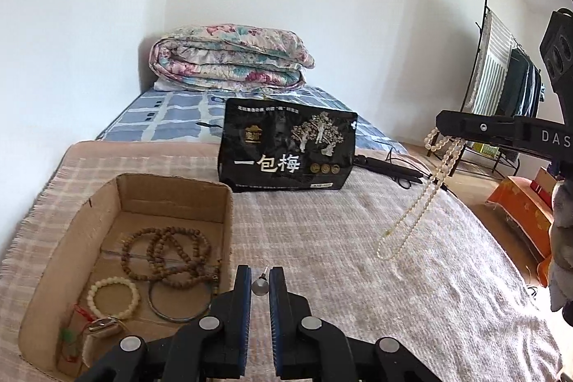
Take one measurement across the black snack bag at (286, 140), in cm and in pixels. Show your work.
Physical size ≈ 14.6 cm
Opposite edges: (283, 189), (290, 102)
Apparent size = √((290 - 283)² + (189 - 102)²) = 87 px
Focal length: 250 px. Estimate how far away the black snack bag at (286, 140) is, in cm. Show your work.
Depth = focal length · physical size / apparent size = 250 · 14.6 / 87 = 42.0 cm
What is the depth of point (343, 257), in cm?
33.1
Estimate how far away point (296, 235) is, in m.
0.354
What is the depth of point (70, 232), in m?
0.215
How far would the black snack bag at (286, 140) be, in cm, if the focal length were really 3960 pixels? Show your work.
Depth = focal length · physical size / apparent size = 3960 · 14.6 / 87 = 664.6 cm
